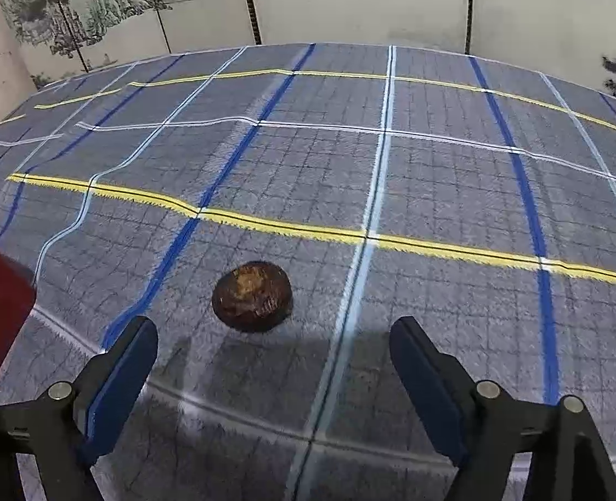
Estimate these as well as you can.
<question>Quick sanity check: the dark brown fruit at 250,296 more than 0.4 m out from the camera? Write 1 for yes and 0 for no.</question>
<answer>0</answer>
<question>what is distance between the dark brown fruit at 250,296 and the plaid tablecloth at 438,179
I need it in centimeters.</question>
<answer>About 14.4 cm apart.</answer>
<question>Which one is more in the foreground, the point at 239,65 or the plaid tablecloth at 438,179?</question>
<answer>It's the plaid tablecloth at 438,179.</answer>
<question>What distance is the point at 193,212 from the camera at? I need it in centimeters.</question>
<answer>About 20.4 cm from the camera.</answer>
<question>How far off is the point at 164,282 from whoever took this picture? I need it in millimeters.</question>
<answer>The depth is 173 mm.</answer>
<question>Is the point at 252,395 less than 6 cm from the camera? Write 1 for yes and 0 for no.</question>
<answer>0</answer>
